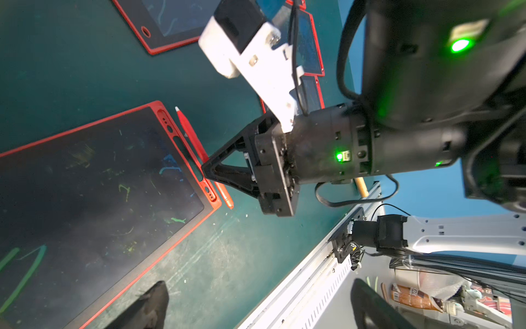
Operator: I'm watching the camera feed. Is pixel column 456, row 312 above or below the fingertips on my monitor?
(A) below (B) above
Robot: (A) below
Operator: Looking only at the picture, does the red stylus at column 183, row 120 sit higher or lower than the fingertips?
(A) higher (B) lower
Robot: (A) higher
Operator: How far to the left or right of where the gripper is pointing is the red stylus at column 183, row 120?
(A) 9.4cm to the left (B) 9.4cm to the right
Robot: (A) 9.4cm to the left
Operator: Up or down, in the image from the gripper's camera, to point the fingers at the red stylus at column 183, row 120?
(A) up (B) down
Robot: (A) up
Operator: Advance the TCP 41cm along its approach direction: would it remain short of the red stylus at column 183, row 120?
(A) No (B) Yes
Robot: (A) No
